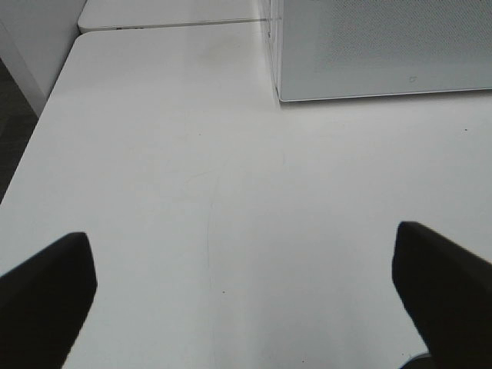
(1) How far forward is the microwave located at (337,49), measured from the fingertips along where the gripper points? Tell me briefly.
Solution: About 0.376 meters, forward only.
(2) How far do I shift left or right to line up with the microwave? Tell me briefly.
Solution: For the microwave: 0.117 meters to the right.
